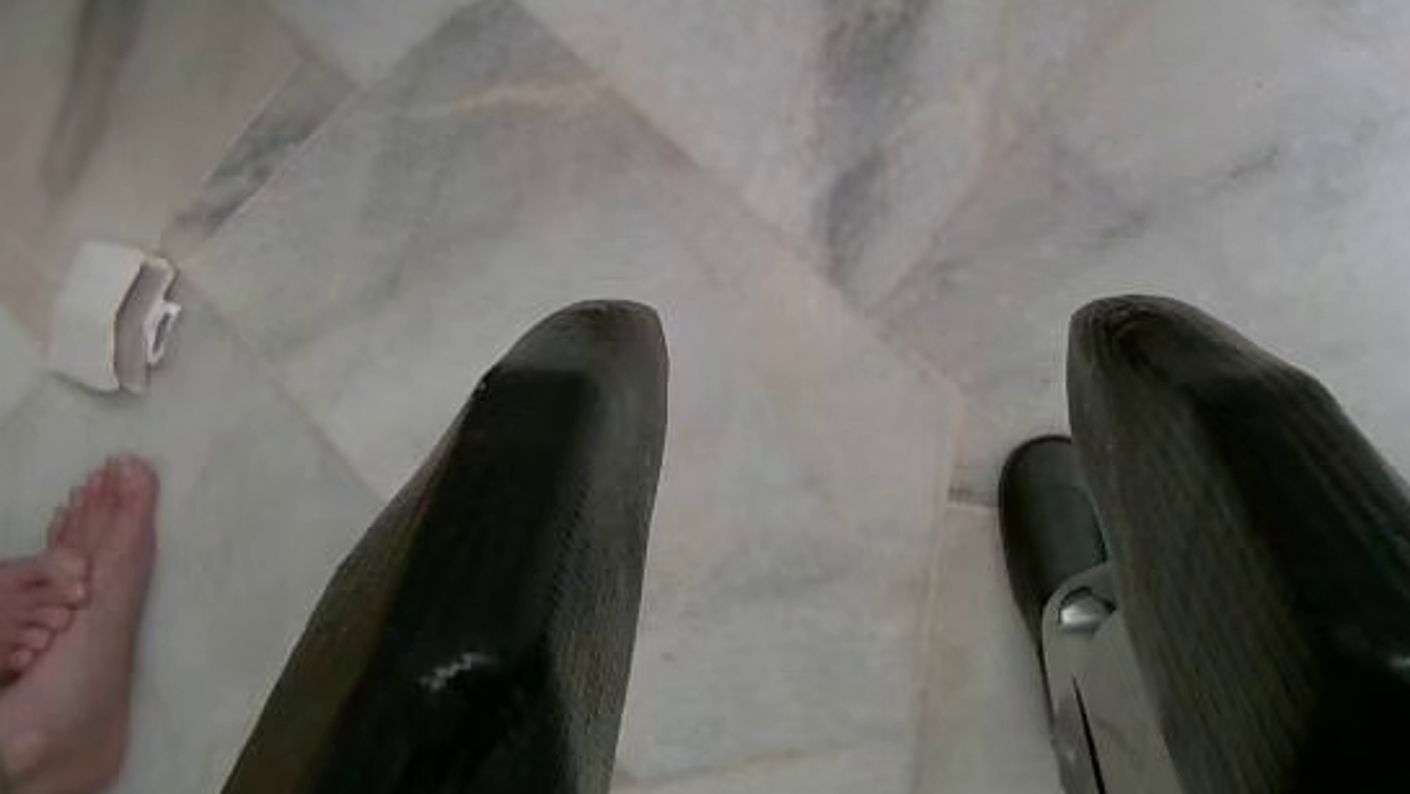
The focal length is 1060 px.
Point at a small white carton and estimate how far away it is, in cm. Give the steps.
Pixel: (117, 316)
Endpoints: (87, 389), (138, 248)
Span in the image = √((138 − 87)² + (389 − 248)²) = 150 px
Actual span ≈ 11.5 cm
Depth = focal length × actual span ÷ span in the image = 1060 × 11.5 ÷ 150 = 81.3 cm
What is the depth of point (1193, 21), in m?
0.651
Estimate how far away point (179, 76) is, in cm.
83.9
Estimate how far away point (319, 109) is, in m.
0.798
